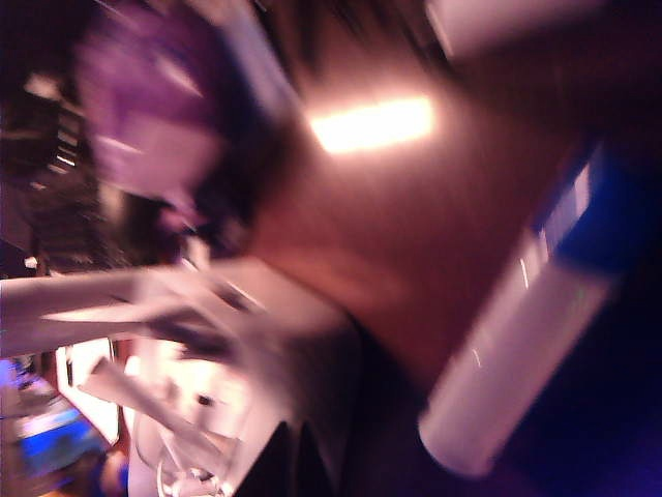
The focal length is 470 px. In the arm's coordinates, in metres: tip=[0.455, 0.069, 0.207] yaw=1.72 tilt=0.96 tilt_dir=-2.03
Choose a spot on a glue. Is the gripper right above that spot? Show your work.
Glue: pixel (517, 362)
Where the gripper would land: (572, 339)
Gap right in the picture ≈ -0.018 m
Gap up in the picture ≈ -0.012 m
Picture right, in the arm's axes = (cos(yaw), sin(yaw)) = (cos(1.72), sin(1.72)) = (-0.149, 0.989)
Picture up, in the arm's axes = (-sin(yaw), cos(yaw)) = (-0.989, -0.149)
Move = gap right × picture right + gap up × picture up = -0.018 × (-0.149, 0.989) + (-0.012) × (-0.989, -0.149) = (0.015, -0.016) m
Target = tip + move = (0.455, 0.069) + (0.015, -0.016) = (0.470, 0.053) m
Length of the move = √(0.015² + (-0.016)²) = 0.022 m
Lined up (within 0.02 m)? 0.022 ≥ 0.02, so no
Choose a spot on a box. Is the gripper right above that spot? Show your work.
Box: pixel (310, 353)
Where the gripper would land: (572, 339)
Gap right in the picture ≈ -0.136 m
Gap up in the picture ≈ -0.034 m
Picture right, in the arm's axes = (cos(yaw), sin(yaw)) = (cos(1.72), sin(1.72)) = (-0.149, 0.989)
Picture up, in the arm's axes = (-sin(yaw), cos(yaw)) = (-0.989, -0.149)
Move = gap right × picture right + gap up × picture up = -0.136 × (-0.149, 0.989) + (-0.034) × (-0.989, -0.149) = (0.054, -0.129) m
Target = tip + move = (0.455, 0.069) + (0.054, -0.129) = (0.509, -0.060) m
Length of the move = √(0.054² + (-0.129)²) = 0.140 m
Lined up (within 0.02 m)? 0.140 ≥ 0.02, so no
